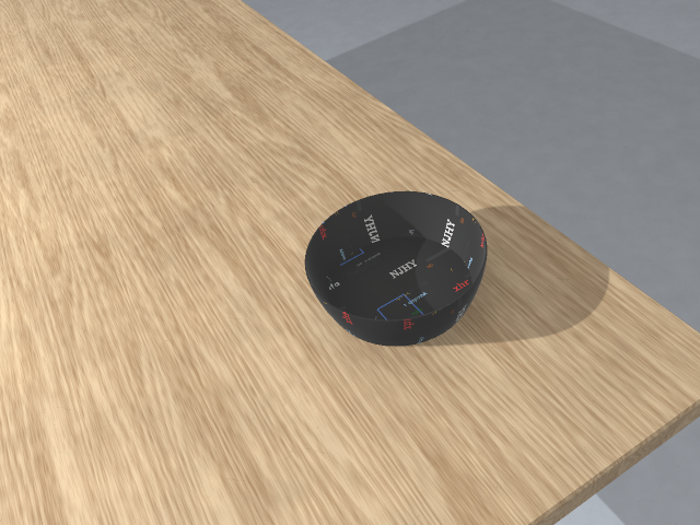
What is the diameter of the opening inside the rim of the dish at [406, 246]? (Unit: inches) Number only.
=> 5.7
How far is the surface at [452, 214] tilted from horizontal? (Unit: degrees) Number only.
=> 80
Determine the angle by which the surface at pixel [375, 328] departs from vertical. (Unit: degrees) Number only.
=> 10
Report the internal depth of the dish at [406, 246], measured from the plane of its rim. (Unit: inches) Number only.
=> 1.8
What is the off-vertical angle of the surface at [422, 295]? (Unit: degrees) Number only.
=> 90
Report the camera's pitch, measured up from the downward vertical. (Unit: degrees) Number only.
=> 45
